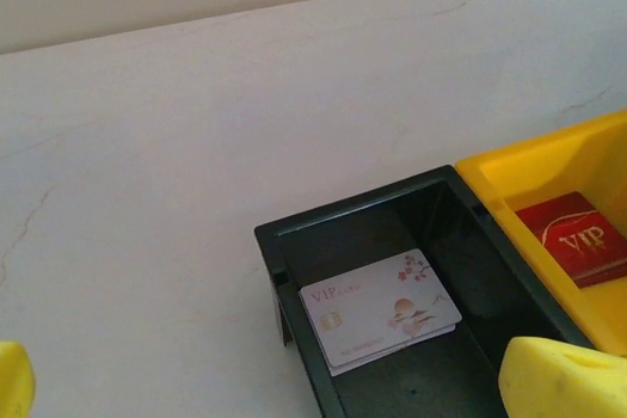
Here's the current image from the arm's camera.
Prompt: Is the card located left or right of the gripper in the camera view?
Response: right

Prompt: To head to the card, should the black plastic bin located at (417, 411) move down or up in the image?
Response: up

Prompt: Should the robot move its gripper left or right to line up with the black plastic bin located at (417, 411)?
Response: right

